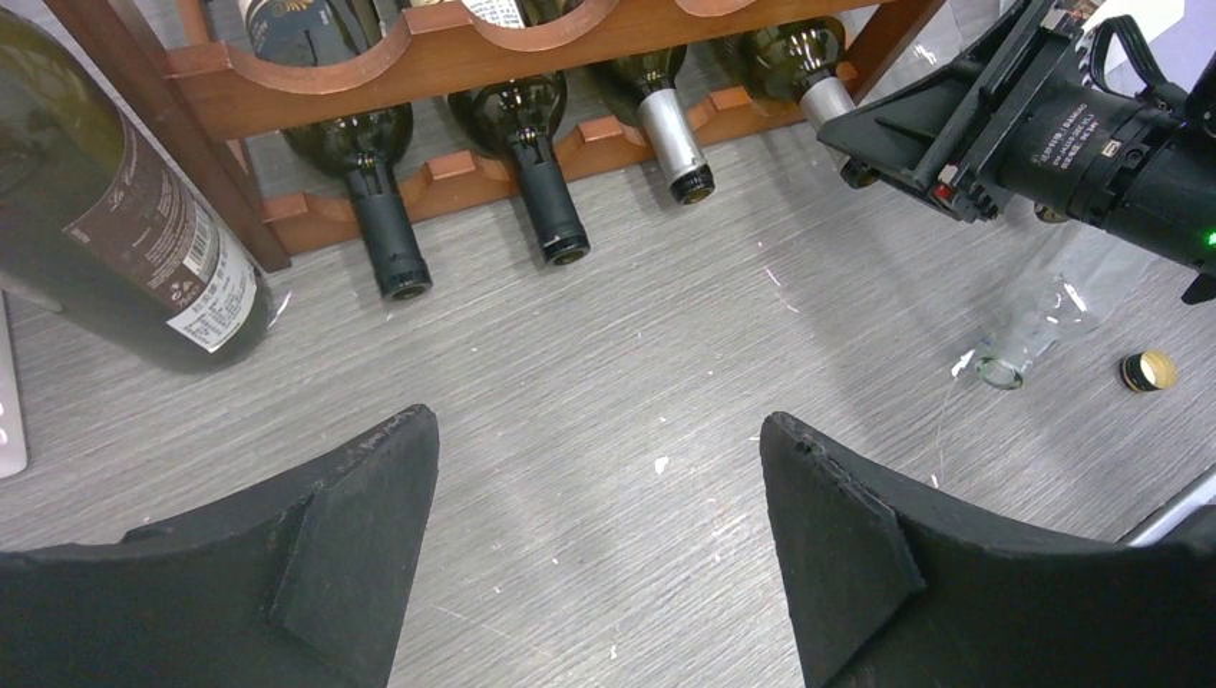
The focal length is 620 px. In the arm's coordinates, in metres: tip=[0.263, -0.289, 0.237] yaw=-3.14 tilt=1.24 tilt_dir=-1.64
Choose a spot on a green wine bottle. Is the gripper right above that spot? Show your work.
Green wine bottle: pixel (508, 113)
Where the gripper would land: (529, 515)
Gap right in the picture ≈ -0.028 m
Gap up in the picture ≈ 0.219 m
Picture right, in the arm's axes = (cos(yaw), sin(yaw)) = (cos(-3.14), sin(-3.14)) = (-1.000, -0.002)
Picture up, in the arm's axes = (-sin(yaw), cos(yaw)) = (0.002, -1.000)
Move = gap right × picture right + gap up × picture up = -0.028 × (-1.000, -0.002) + 0.219 × (0.002, -1.000) = (0.028, -0.219) m
Target = tip + move = (0.263, -0.289) + (0.028, -0.219) = (0.291, -0.508) m
Length of the move = √(0.028² + (-0.219)²) = 0.221 m
Lined up (within 0.02 m)? 0.221 ≥ 0.02, so no
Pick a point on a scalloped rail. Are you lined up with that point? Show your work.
Scalloped rail: pixel (445, 53)
Where the gripper would land: (529, 515)
Gap right in the picture ≈ -0.055 m
Gap up in the picture ≈ 0.175 m
Picture right, in the arm's axes = (cos(yaw), sin(yaw)) = (cos(-3.14), sin(-3.14)) = (-1.000, -0.002)
Picture up, in the arm's axes = (-sin(yaw), cos(yaw)) = (0.002, -1.000)
Move = gap right × picture right + gap up × picture up = -0.055 × (-1.000, -0.002) + 0.175 × (0.002, -1.000) = (0.055, -0.175) m
Target = tip + move = (0.263, -0.289) + (0.055, -0.175) = (0.318, -0.464) m
Length of the move = √(0.055² + (-0.175)²) = 0.183 m
Lined up (within 0.02 m)? 0.183 ≥ 0.02, so no
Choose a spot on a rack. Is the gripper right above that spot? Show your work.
Rack: pixel (208, 96)
Where the gripper would land: (529, 515)
Gap right in the picture ≈ -0.141 m
Gap up in the picture ≈ 0.138 m
Picture right, in the arm's axes = (cos(yaw), sin(yaw)) = (cos(-3.14), sin(-3.14)) = (-1.000, -0.002)
Picture up, in the arm's axes = (-sin(yaw), cos(yaw)) = (0.002, -1.000)
Move = gap right × picture right + gap up × picture up = -0.141 × (-1.000, -0.002) + 0.138 × (0.002, -1.000) = (0.141, -0.138) m
Target = tip + move = (0.263, -0.289) + (0.141, -0.138) = (0.404, -0.427) m
Length of the move = √(0.141² + (-0.138)²) = 0.197 m
Lined up (within 0.02 m)? 0.197 ≥ 0.02, so no
